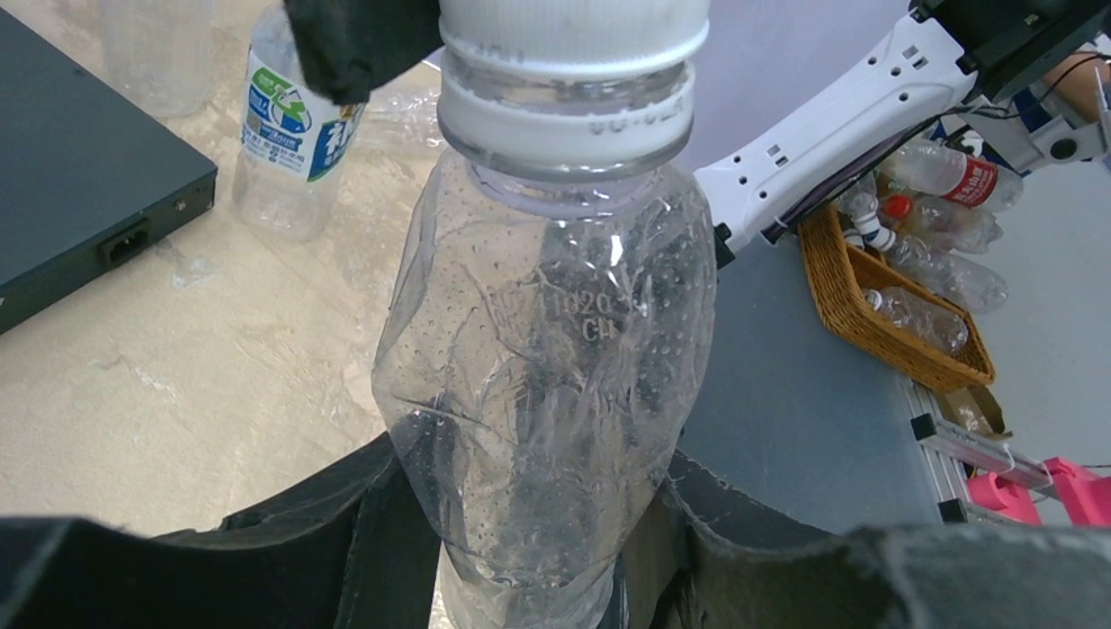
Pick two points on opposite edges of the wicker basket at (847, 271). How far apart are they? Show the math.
Real size ~ 30.3 cm
Edge pixels: (802, 245), (976, 383)
Size in the image = sqrt((976 - 802)**2 + (383 - 245)**2) = 222 px
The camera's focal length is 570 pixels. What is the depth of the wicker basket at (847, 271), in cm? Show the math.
Distance from the camera = focal length * real size / size in the image = 570 * 30.3 / 222 = 77.8 cm
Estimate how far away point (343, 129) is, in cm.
35.1
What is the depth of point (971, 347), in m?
0.827
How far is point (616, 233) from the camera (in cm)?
8.0
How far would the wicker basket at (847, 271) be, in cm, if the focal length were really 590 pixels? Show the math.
Distance from the camera = focal length * real size / size in the image = 590 * 30.3 / 222 = 80.5 cm
